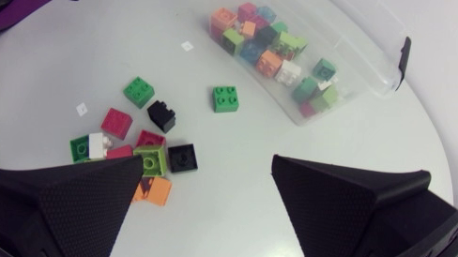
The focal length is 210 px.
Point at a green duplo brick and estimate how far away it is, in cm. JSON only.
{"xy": [138, 92], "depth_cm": 27.8}
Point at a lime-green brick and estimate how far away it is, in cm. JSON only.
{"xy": [150, 152], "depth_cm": 22.7}
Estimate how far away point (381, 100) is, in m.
0.359
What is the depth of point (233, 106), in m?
0.289
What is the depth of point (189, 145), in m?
0.254
